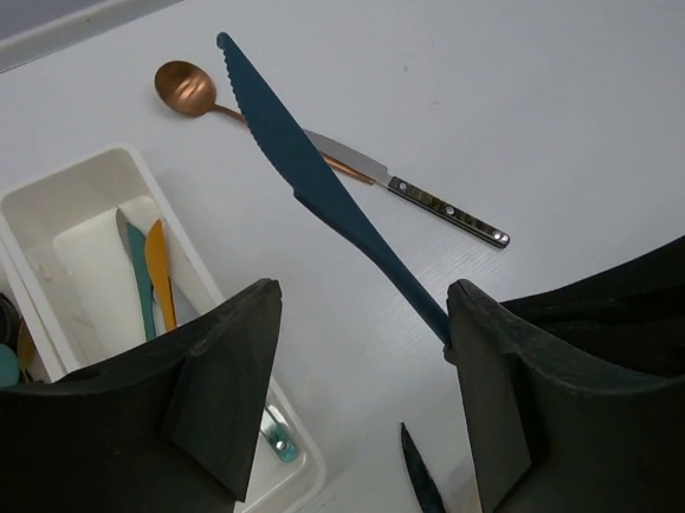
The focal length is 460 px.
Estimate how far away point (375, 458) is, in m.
0.325
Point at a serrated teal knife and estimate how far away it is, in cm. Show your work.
Location: (290, 151)
Edges: (309, 209), (341, 184)
Apparent span = sqrt((341 - 309)**2 + (209 - 184)**2) = 41 px
True span ~ 1.1 cm
Depth = focal length * true span / apparent span = 460 * 1.1 / 41 = 12.3 cm
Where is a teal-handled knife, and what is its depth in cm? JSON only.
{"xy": [133, 238], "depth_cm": 35.4}
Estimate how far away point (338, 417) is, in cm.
33.3
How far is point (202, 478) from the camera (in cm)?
8.5
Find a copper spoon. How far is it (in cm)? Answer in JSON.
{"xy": [185, 88], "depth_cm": 40.2}
